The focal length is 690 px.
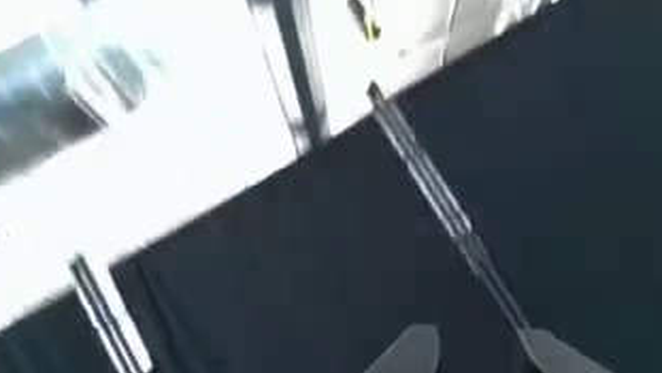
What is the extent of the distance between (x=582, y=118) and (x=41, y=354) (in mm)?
1482

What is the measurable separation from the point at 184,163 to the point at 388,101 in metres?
1.747

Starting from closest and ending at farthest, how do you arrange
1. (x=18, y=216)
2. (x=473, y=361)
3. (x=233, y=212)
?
(x=473, y=361) < (x=233, y=212) < (x=18, y=216)

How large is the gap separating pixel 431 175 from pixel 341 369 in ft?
1.737

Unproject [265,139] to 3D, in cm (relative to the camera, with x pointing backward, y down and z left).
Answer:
(-354.1, -22.6, 31.5)

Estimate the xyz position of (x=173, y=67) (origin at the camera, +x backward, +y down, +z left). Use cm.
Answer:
(-313.1, -50.5, 66.3)

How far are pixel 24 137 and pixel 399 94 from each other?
1.819 meters

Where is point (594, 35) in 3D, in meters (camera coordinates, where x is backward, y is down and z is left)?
(-1.822, -0.403, -0.706)

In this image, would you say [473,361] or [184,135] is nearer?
[473,361]

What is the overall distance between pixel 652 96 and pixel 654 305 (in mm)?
544

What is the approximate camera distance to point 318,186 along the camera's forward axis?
1.799m

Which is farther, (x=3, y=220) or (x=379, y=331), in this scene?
(x=3, y=220)

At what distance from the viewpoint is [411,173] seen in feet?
5.802

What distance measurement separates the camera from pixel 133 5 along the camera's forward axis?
289.6 cm

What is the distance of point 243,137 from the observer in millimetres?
3478

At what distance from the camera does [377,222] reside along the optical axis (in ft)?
5.704

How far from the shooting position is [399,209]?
1743 mm

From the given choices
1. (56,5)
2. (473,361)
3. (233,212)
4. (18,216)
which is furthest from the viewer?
(18,216)

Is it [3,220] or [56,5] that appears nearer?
[56,5]

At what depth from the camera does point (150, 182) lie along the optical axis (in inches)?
131.29

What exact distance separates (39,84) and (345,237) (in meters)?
1.748

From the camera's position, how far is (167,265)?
5.872 ft

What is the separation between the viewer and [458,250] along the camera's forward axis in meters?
1.689
